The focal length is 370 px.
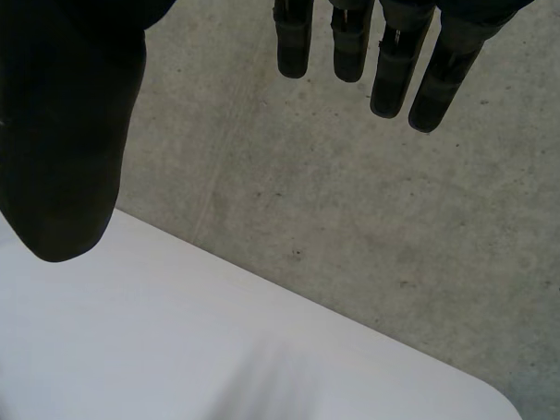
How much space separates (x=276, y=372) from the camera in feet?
1.57

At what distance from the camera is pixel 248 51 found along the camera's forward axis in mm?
663

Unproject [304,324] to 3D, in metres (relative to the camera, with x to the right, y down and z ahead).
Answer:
(0.041, 0.193, 0.616)

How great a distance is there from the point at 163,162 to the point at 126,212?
0.469 feet

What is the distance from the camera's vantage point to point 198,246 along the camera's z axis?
0.75m

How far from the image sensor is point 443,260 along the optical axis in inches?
25.24

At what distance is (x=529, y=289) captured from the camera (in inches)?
24.25

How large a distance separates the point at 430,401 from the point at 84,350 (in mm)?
478

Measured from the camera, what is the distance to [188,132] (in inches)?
28.15

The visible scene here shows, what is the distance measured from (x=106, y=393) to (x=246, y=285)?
330mm

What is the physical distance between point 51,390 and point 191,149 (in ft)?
1.57

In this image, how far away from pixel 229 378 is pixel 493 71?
60.2 cm

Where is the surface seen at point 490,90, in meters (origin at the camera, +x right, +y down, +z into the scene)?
(0.339, -0.194, 0.582)

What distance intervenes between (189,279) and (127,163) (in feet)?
1.00

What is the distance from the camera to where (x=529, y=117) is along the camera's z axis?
57.6cm

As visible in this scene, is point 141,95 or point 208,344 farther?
point 141,95

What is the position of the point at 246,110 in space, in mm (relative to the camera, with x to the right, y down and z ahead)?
(-63, -187, 681)

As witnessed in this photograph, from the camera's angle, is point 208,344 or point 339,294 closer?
point 208,344

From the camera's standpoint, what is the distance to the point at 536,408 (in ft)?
2.11

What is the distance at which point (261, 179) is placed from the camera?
696 mm
